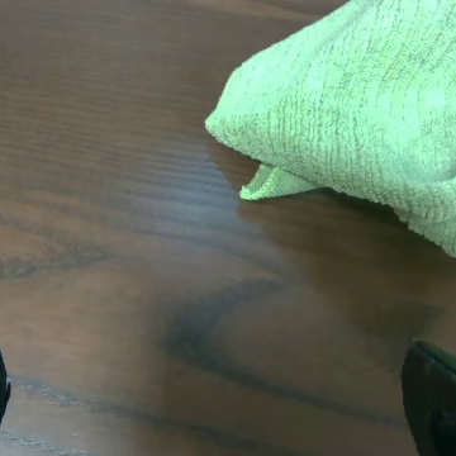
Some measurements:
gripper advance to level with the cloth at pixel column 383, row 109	0.118 m
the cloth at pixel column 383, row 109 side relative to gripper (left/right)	right
